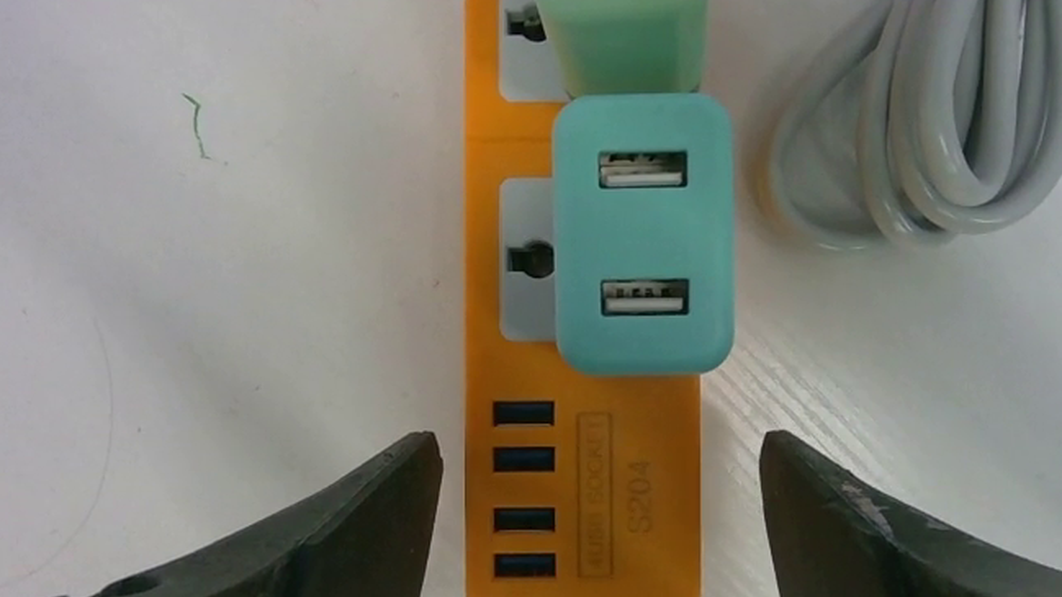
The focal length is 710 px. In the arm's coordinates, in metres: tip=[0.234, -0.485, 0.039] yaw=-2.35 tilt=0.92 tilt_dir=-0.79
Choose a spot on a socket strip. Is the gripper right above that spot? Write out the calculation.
Socket strip: at (585, 538)
Going straight down, the gripper lands at: (598, 432)
Offset right in the image ≈ -0.002 m
Offset up in the image ≈ -0.020 m
Image right, in the arm's axes = (cos(yaw), sin(yaw)) = (cos(-2.35), sin(-2.35)) = (-0.703, -0.711)
Image up, in the arm's axes = (-sin(yaw), cos(yaw)) = (0.711, -0.703)
Move = offset right × image right + offset up × image up = -0.002 × (-0.703, -0.711) + (-0.020) × (0.711, -0.703) = (-0.013, 0.015) m
Target = tip + move = (0.234, -0.485) + (-0.013, 0.015) = (0.221, -0.470) m
Length of the move = √((-0.013)² + 0.015²) = 0.01985 m
Lined up (within 0.02 m)? 0.01985 < 0.02, so yes
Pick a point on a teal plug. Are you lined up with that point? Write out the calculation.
Teal plug: at (642, 144)
Going straight down, the gripper lands at: (598, 432)
Offset right in the image ≈ 0.007 m
Offset up in the image ≈ 0.044 m
Image right, in the arm's axes = (cos(yaw), sin(yaw)) = (cos(-2.35), sin(-2.35)) = (-0.703, -0.711)
Image up, in the arm's axes = (-sin(yaw), cos(yaw)) = (0.711, -0.703)
Move = offset right × image right + offset up × image up = 0.007 × (-0.703, -0.711) + 0.044 × (0.711, -0.703) = (0.026, -0.036) m
Target = tip + move = (0.234, -0.485) + (0.026, -0.036) = (0.260, -0.521) m
Length of the move = √(0.026² + (-0.036)²) = 0.044 m
Lined up (within 0.02 m)? 0.044 ≥ 0.02, so no
